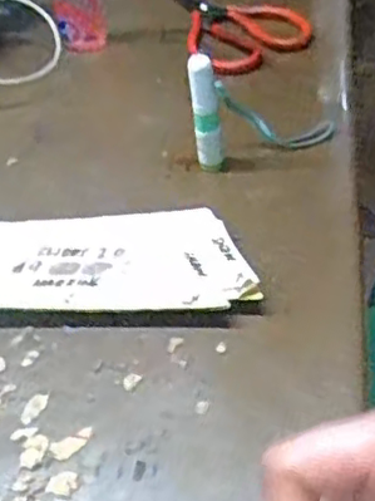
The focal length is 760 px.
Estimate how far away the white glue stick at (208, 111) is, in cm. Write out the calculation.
Edges: (199, 52), (213, 171)
Real size ~ 8.3 cm
Size in the image = sqrt((213 - 199)**2 + (171 - 52)**2) = 120 px
Distance = focal length * real size / size in the image = 760 * 8.3 / 120 = 52.6 cm
